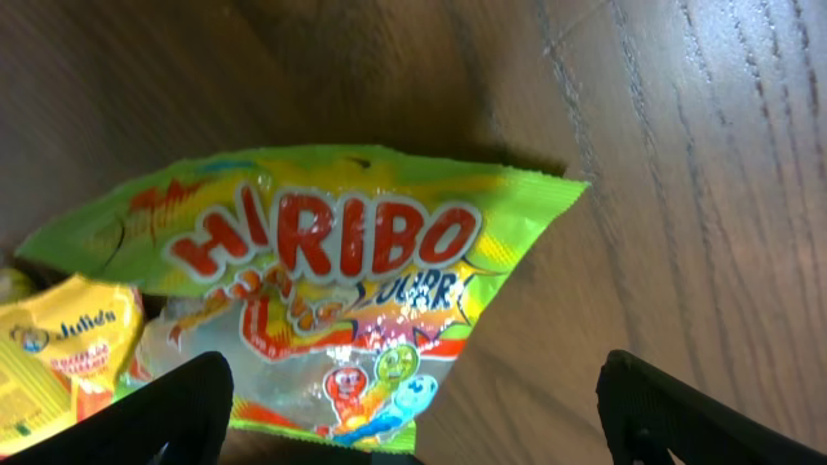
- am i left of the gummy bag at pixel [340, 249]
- no
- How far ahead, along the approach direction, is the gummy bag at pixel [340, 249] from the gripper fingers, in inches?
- Approximately 1.5 in.
